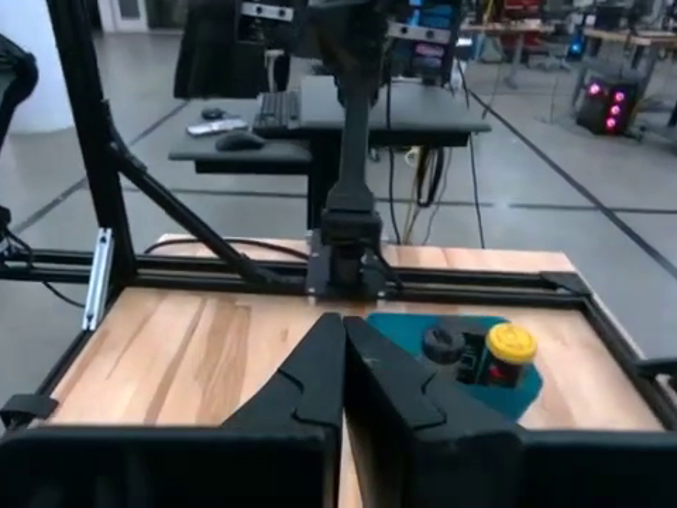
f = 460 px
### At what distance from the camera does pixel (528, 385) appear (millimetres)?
516

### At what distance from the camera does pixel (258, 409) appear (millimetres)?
62

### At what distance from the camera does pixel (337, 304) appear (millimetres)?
722

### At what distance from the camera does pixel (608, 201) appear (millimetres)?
3581

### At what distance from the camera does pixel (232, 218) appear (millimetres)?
2861

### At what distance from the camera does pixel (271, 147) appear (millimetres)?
1197

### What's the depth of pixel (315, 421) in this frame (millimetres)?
60

